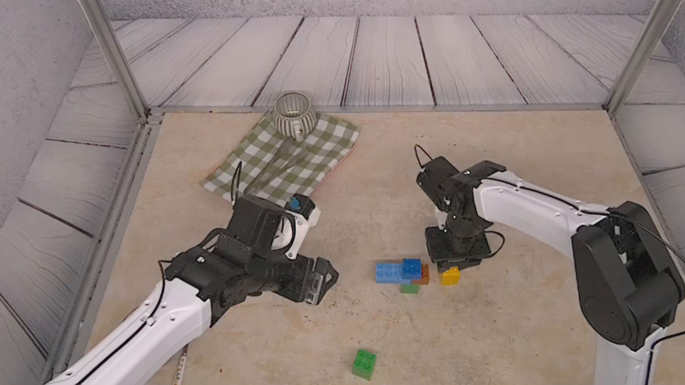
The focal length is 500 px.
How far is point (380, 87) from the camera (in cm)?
123.0
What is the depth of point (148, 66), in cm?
117.4
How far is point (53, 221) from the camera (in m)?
0.91
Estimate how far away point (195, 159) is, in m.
1.14
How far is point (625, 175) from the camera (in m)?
1.10
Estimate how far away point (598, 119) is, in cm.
122.9
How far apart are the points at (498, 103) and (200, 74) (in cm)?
74.4
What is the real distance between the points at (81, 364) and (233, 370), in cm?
42.3
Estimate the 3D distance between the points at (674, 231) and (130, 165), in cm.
121.3
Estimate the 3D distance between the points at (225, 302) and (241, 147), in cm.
60.8
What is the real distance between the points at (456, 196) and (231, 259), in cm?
32.1
